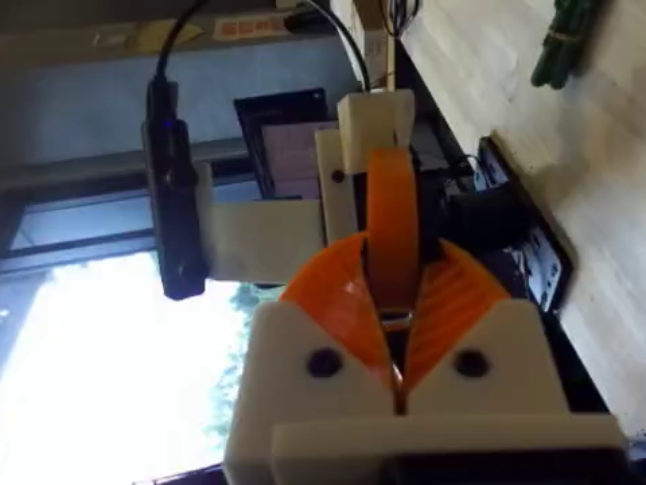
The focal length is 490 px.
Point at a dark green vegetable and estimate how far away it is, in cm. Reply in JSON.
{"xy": [564, 39], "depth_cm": 33.7}
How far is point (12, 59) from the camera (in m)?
2.655
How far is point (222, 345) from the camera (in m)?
2.991
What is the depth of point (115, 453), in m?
2.629
